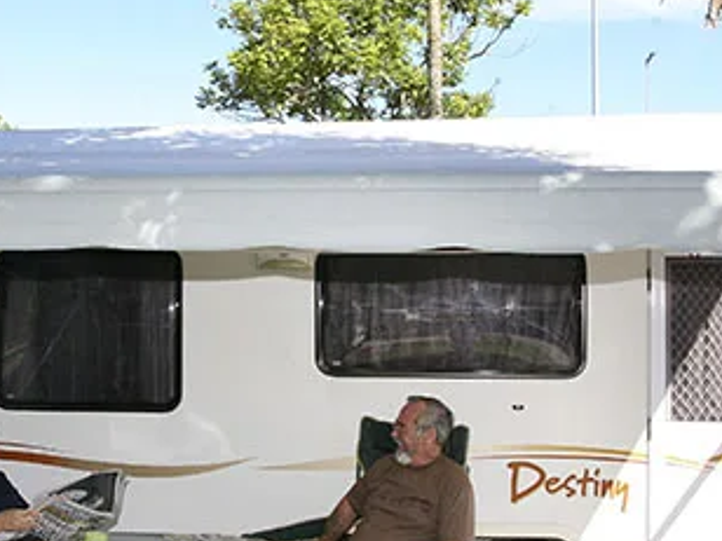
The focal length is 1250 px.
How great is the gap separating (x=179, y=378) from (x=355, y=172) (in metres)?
1.69

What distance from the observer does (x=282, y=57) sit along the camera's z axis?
17581 millimetres

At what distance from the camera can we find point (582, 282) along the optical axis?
5.08m

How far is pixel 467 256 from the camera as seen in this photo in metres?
5.14

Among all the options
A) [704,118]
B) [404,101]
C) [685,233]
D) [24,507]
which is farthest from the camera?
[404,101]

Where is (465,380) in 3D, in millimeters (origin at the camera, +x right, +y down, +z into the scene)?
(428, 452, 5107)

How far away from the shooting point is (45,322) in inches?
211

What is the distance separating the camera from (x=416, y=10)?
18.6 metres

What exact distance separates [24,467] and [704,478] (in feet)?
9.27

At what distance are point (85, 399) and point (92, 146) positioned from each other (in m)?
1.22

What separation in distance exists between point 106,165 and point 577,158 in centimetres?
180

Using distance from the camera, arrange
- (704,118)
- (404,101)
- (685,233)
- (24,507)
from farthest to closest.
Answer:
1. (404,101)
2. (704,118)
3. (24,507)
4. (685,233)

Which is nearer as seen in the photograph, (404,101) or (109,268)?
(109,268)

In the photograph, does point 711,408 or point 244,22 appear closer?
point 711,408

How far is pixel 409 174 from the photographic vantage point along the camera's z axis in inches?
153

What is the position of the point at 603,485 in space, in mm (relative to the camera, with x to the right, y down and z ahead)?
(978, 869, 5001)

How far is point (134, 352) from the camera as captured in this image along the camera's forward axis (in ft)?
17.4

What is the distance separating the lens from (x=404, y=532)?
4.51 meters

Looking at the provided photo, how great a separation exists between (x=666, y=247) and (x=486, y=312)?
57.7 inches

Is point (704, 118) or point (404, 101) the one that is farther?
point (404, 101)

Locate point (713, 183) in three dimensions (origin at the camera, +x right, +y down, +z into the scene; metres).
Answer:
(1.05, -0.26, 3.75)

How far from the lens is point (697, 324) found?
504 cm

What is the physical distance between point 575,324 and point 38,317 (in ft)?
7.44
